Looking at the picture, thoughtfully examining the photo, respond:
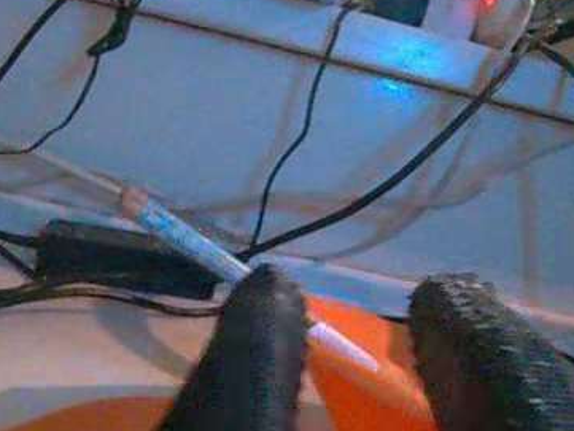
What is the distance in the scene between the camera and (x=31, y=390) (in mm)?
303

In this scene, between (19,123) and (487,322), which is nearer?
(487,322)

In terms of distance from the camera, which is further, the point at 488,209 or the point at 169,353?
the point at 488,209

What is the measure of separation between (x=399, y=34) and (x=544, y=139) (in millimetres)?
148

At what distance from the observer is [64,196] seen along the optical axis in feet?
1.704

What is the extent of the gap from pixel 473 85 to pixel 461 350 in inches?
17.70

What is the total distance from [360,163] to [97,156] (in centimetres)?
21.0

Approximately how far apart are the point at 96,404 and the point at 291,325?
227 millimetres

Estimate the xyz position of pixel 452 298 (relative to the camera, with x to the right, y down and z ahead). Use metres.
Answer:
(0.025, 0.013, 0.094)

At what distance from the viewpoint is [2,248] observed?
468 mm

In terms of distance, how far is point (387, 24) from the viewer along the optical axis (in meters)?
0.487

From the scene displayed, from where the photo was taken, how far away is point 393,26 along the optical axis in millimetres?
488

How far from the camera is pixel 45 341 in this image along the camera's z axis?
359 millimetres

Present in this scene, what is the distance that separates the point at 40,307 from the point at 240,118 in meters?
0.210

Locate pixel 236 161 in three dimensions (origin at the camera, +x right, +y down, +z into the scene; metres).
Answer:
(-0.041, -0.042, 0.519)

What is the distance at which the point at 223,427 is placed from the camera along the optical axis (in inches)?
2.49

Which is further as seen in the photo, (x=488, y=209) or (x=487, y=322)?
(x=488, y=209)

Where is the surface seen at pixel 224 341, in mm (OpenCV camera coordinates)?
(-8, 16, 79)

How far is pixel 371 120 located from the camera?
0.516 metres

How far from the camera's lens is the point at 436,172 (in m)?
0.520

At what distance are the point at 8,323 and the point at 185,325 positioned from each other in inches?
4.44

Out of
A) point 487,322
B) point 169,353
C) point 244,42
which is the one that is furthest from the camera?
point 244,42

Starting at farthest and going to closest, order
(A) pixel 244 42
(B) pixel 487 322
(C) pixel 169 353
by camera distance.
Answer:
(A) pixel 244 42 > (C) pixel 169 353 > (B) pixel 487 322
